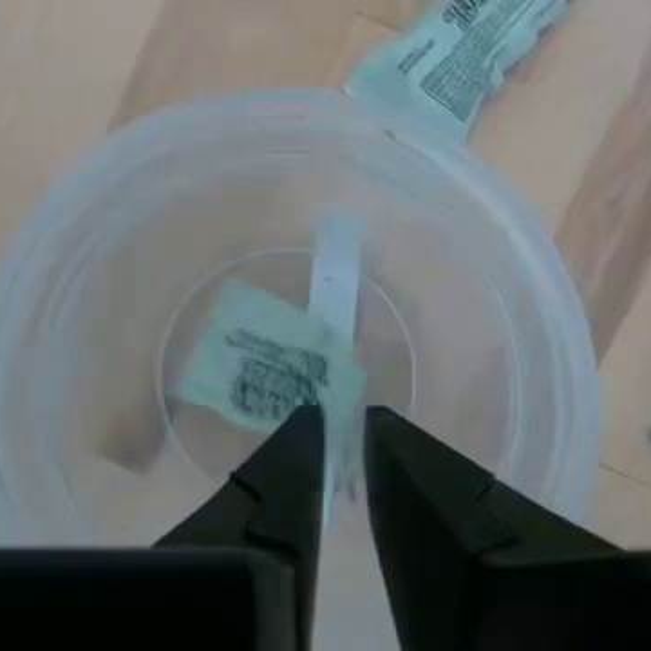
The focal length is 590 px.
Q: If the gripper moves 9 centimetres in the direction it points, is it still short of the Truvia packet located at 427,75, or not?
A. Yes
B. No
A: B. No
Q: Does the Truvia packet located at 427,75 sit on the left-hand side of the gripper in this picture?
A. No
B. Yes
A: A. No
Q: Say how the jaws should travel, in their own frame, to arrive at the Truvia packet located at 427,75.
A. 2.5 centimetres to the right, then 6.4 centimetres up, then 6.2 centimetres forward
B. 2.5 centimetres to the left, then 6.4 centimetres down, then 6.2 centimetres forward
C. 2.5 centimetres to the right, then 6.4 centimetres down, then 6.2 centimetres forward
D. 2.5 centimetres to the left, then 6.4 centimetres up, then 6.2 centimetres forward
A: A. 2.5 centimetres to the right, then 6.4 centimetres up, then 6.2 centimetres forward
